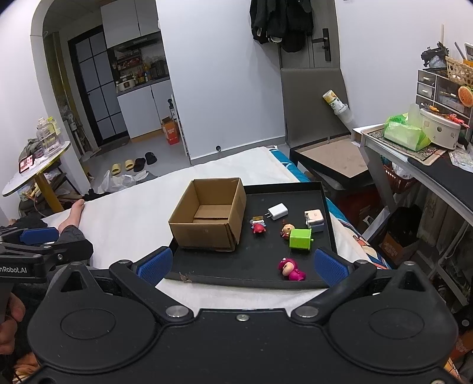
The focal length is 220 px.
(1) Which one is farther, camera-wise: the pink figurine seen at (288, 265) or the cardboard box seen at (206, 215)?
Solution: The cardboard box.
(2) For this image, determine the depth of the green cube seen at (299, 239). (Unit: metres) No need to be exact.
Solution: About 0.50 m.
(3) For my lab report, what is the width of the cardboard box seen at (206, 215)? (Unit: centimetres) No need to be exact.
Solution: About 18 cm.
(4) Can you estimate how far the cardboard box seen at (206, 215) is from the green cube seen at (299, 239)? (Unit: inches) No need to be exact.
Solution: About 12 in.
